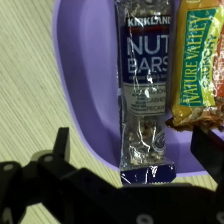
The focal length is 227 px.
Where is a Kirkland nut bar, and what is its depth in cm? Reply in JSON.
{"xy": [143, 72], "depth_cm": 15.9}
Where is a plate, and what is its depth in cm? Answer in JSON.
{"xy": [92, 81], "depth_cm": 19.5}
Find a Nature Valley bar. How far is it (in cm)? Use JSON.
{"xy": [201, 62], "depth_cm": 15.2}
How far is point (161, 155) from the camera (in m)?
0.182
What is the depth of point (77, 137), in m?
0.222
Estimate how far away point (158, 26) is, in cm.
15.1
